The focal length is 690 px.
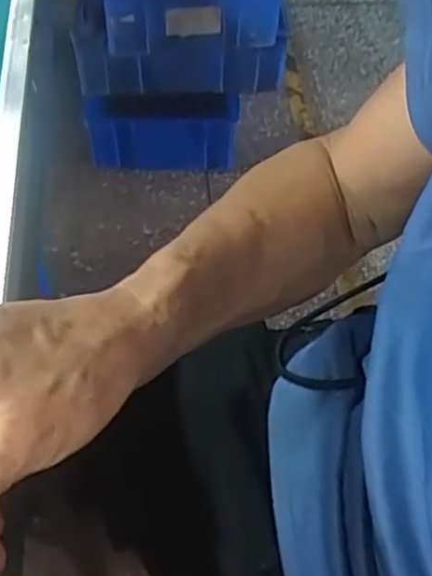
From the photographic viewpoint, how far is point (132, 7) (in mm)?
1057

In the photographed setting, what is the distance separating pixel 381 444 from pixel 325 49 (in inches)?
57.70

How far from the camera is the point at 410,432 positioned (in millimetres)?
323

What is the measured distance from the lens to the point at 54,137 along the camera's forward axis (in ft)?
4.11

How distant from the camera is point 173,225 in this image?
4.362 feet

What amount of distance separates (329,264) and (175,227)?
0.95 m

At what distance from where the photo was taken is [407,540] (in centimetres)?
33.3

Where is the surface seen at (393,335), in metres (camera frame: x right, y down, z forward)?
(0.083, 0.021, 0.334)

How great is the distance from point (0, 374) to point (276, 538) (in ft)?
0.84

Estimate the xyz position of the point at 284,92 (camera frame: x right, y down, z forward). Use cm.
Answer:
(15.3, -43.7, 151.8)

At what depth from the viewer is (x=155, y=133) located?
1.32 meters

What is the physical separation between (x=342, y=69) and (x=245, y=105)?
0.28 meters

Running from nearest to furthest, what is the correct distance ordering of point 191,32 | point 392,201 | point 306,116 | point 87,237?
point 392,201 < point 191,32 < point 87,237 < point 306,116

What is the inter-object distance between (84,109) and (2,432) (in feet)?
3.67

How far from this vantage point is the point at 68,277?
1245mm

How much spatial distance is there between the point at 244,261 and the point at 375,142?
0.10 meters

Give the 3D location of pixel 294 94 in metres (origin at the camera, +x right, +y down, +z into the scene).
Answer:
(0.177, -0.435, 1.526)

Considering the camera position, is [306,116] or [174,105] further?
[306,116]

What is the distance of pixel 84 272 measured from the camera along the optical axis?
1.25 metres

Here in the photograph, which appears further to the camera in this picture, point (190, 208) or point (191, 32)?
point (190, 208)

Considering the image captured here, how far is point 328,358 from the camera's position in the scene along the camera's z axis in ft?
1.53

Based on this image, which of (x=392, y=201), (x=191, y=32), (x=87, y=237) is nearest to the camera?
(x=392, y=201)

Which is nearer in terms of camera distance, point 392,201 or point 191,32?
point 392,201
